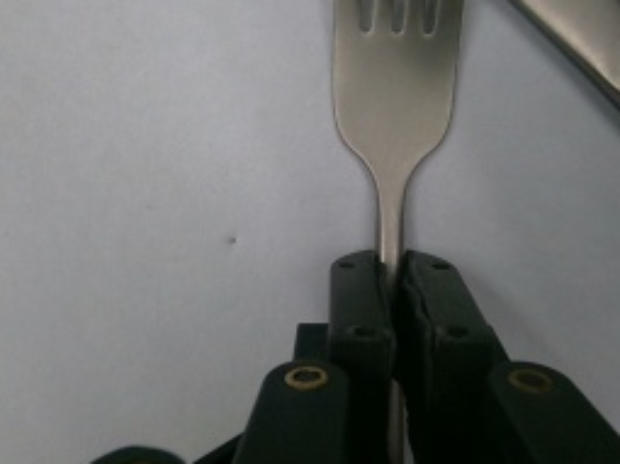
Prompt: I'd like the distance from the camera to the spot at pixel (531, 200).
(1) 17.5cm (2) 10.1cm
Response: 2

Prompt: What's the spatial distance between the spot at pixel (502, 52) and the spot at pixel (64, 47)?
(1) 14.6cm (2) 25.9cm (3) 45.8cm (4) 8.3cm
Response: 4

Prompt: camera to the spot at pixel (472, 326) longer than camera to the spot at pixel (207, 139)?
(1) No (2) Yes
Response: 1

